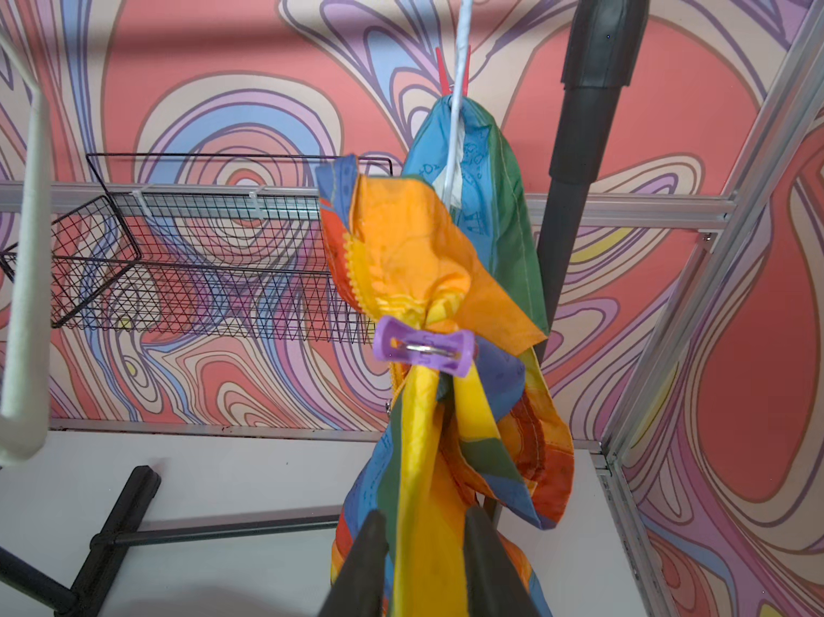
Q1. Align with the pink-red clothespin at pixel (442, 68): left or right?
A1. Right

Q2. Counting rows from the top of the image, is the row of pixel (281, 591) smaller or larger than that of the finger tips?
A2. Larger

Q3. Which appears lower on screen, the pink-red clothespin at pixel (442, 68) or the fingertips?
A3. The fingertips

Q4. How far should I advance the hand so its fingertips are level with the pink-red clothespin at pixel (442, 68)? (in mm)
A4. 412 mm

